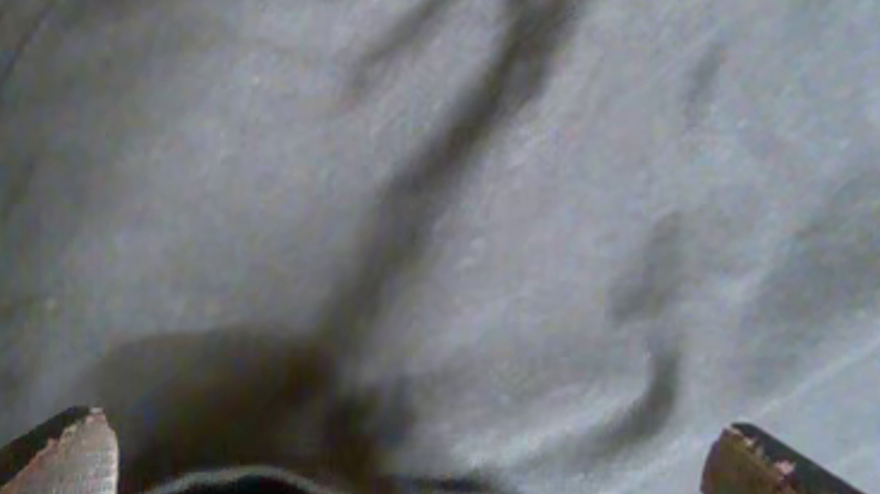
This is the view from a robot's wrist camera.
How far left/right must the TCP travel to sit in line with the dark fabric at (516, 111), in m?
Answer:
right by 0.024
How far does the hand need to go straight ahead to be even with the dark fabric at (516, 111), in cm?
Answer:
9.8
